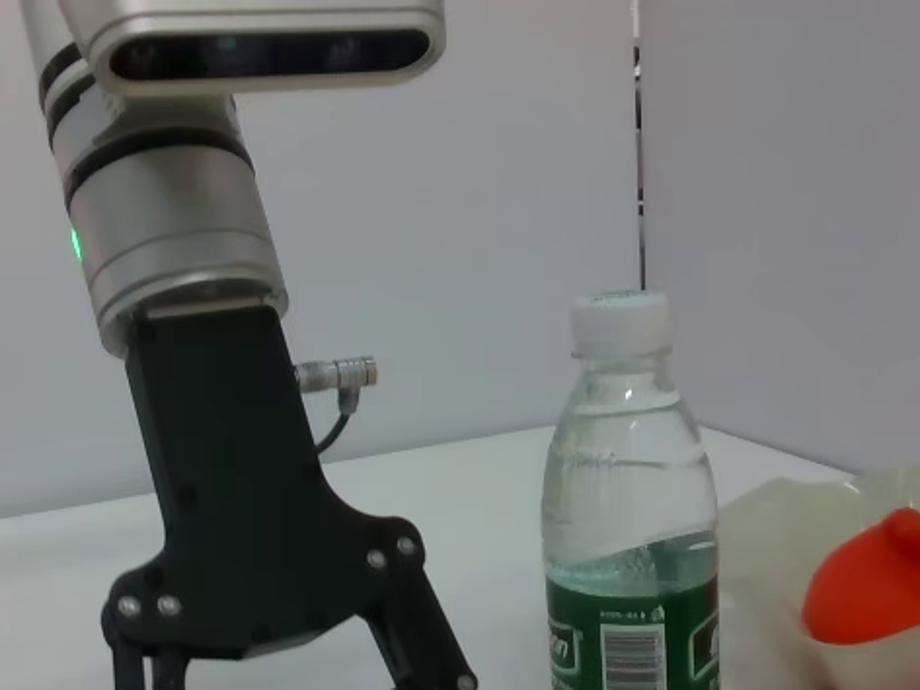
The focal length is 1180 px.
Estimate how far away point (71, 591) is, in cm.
69.4
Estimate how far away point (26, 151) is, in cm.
81.4
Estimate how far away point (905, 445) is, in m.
0.726
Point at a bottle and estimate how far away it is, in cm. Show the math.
Location: (632, 624)
Opposite edges: (543, 554), (717, 548)
Span in the image = sqrt((717 - 543)**2 + (554 - 548)**2) = 174 px
Real span ~ 5.8 cm
Depth = focal length * real span / span in the image = 1180 * 5.8 / 174 = 39.3 cm
